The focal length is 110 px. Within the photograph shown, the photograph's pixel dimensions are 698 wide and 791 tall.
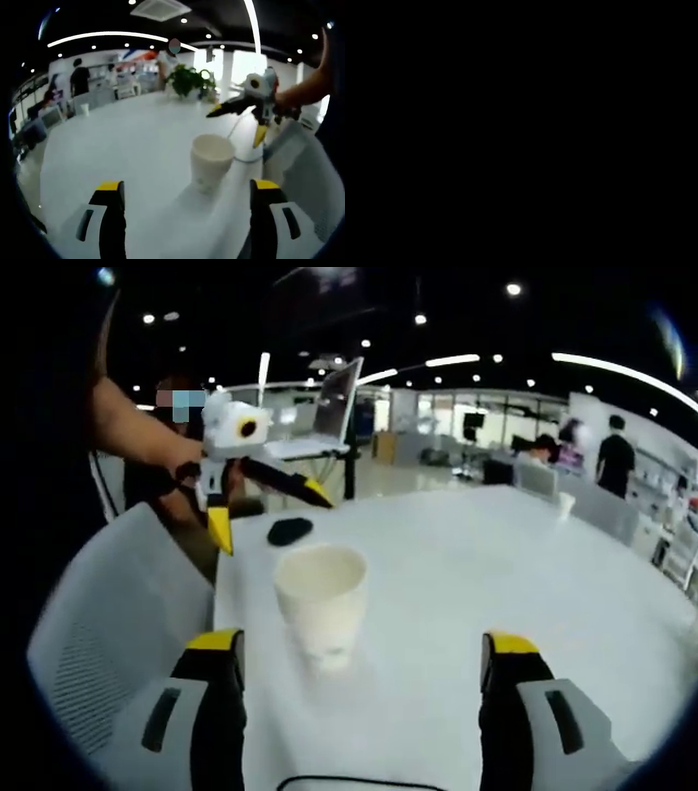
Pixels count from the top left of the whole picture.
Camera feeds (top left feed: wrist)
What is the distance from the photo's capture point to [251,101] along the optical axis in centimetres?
25.5

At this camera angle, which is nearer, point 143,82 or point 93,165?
point 93,165

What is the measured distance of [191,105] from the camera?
783 mm

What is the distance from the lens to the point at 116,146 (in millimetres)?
340

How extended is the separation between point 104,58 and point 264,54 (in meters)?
6.64

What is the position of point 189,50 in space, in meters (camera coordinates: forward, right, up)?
(4.905, 0.289, 4.373)

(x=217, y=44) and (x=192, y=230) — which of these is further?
(x=217, y=44)

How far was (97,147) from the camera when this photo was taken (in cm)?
32.6

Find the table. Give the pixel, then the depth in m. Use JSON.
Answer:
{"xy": [129, 140], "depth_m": 0.379}

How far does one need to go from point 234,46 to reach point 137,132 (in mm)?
5726

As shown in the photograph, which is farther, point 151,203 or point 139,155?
point 139,155

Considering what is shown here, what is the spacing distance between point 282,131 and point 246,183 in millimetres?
234

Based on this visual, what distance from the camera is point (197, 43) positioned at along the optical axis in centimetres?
392.2

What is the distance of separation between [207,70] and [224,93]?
688 millimetres

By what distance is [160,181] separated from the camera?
0.24 metres

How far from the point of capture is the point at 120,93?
237.5 centimetres

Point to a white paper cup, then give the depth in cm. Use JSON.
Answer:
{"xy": [211, 161], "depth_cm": 15.3}

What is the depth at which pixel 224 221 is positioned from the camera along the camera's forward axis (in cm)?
15.4

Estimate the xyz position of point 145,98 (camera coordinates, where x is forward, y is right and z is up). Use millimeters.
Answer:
(1015, -362, 332)
